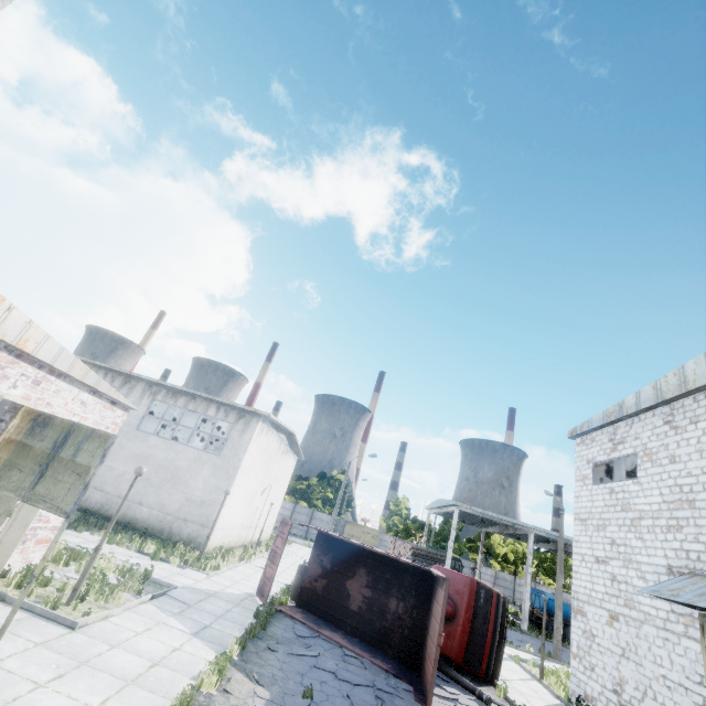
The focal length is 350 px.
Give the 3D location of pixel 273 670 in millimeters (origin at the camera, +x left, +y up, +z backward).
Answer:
(2013, -7981, -8883)

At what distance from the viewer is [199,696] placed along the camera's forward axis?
22.6 feet

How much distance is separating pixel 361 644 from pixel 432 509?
33374 millimetres

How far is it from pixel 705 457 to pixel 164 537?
2365 cm

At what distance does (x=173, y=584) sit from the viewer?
12.8 m

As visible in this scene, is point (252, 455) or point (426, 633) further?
point (252, 455)

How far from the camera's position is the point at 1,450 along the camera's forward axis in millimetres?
7922

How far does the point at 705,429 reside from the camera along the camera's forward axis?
11531 millimetres

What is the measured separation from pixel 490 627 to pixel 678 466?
9.02m

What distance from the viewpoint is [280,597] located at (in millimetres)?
15109

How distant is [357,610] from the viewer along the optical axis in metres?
13.5

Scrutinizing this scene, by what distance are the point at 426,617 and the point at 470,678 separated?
3.22 m

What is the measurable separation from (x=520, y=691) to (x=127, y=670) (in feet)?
47.4

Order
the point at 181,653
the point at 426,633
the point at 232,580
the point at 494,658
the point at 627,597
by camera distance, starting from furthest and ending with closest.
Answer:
the point at 232,580
the point at 494,658
the point at 627,597
the point at 426,633
the point at 181,653

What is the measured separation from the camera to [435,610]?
11.3 metres

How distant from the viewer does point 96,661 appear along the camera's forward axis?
273 inches

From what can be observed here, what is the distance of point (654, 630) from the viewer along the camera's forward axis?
11414 millimetres

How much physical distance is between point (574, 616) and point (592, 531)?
3691 mm

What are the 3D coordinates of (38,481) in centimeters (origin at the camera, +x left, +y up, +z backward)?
(673, -274, -754)

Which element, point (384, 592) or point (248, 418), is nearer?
point (384, 592)

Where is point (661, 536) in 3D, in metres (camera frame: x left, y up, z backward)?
(-10.56, -6.29, -12.09)

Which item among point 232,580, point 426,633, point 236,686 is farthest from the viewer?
point 232,580

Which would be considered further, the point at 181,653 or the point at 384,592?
the point at 384,592
